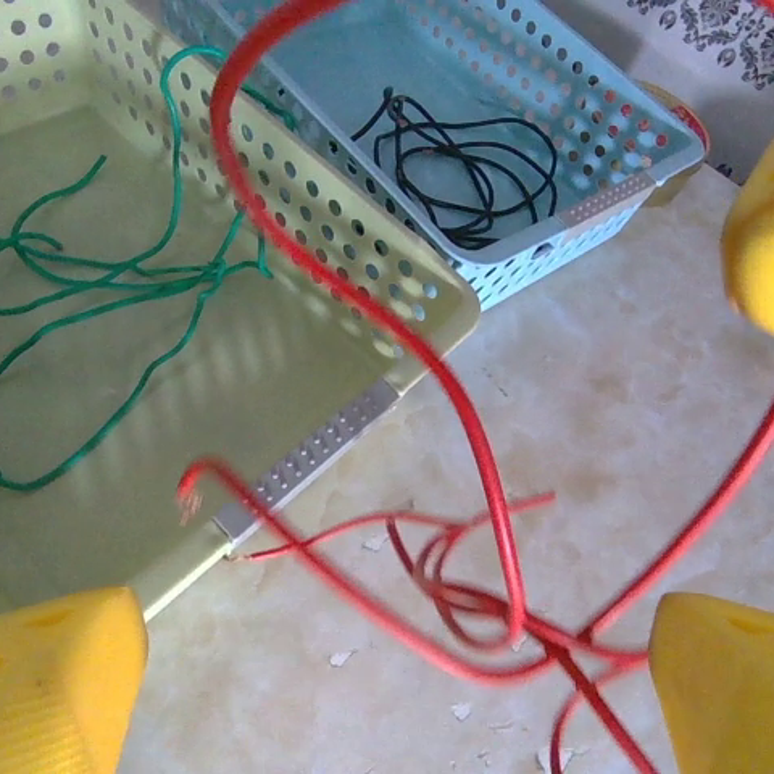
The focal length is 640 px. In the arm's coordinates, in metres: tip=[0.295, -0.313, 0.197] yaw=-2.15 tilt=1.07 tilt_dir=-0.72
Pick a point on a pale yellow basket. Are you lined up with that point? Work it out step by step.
Pale yellow basket: at (0, 121)
Spot straight below the gripper: (273, 738)
Offset right in the picture ~ -0.185 m
Offset up in the picture ~ 0.290 m
Picture right, in the arm's axes = (cos(yaw), sin(yaw)) = (cos(-2.15), sin(-2.15)) = (-0.547, -0.837)
Picture up, in the arm's axes = (-sin(yaw), cos(yaw)) = (0.837, -0.547)
Move = offset right * picture right + offset up * picture up = -0.185 * (-0.547, -0.837) + 0.290 * (0.837, -0.547) = (0.344, -0.004) m
Goal = tip + move = (0.295, -0.313) + (0.344, -0.004) = (0.639, -0.317) m
Length of the move = sqrt(0.344**2 + (-0.004)**2) = 0.344 m
Lined up (within 0.02 m)? 0.344 >= 0.02, so no
